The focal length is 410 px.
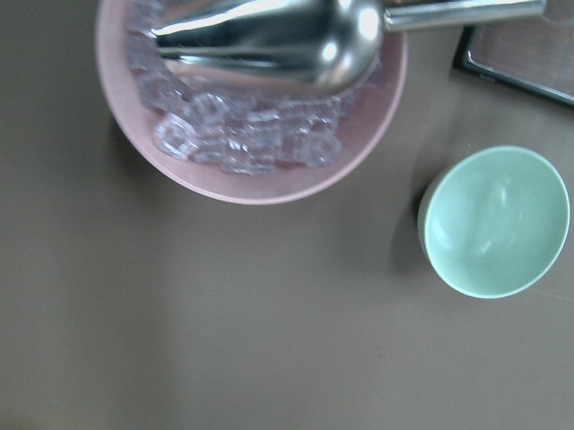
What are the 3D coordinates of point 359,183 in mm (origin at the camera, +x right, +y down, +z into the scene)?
(69, -30, 402)

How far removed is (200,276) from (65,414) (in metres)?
0.187

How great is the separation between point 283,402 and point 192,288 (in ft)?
0.514

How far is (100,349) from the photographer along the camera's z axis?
39.2 cm

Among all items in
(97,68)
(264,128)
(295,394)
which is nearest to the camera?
(264,128)

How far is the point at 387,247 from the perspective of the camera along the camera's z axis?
41.8 centimetres

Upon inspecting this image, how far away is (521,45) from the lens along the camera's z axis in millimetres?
399

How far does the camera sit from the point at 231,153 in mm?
324

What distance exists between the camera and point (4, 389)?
0.384 m

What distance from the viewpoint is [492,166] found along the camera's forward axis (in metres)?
0.392

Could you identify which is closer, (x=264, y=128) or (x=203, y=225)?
(x=264, y=128)

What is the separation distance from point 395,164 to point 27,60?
334mm

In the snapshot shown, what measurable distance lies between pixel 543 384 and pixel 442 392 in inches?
4.93

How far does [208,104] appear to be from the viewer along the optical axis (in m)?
0.313

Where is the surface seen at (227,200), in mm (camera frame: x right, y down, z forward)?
(-43, -10, 294)

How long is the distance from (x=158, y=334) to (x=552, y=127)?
1.460ft

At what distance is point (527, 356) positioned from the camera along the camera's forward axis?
18.37 inches

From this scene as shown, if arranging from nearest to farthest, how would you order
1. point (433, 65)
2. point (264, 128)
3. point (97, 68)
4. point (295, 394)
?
point (264, 128) → point (97, 68) → point (433, 65) → point (295, 394)

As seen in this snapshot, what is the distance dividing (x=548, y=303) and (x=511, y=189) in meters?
0.150

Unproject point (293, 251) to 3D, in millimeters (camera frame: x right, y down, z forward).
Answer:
(5, 37, 404)

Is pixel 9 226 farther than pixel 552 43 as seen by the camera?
No

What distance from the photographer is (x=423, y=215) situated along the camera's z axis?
0.379m

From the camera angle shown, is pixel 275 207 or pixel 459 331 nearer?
pixel 275 207
